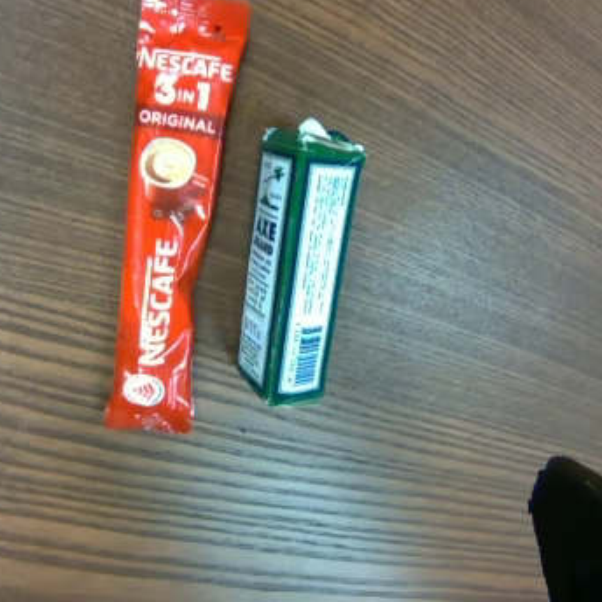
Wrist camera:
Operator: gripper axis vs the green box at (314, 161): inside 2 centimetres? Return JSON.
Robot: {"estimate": false}
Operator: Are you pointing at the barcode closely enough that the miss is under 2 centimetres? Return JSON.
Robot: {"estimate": false}
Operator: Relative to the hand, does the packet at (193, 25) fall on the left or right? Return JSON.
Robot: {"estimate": "left"}
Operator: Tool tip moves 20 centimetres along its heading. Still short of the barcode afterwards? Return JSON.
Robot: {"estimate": false}
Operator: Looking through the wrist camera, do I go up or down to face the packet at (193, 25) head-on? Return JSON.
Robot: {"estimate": "up"}
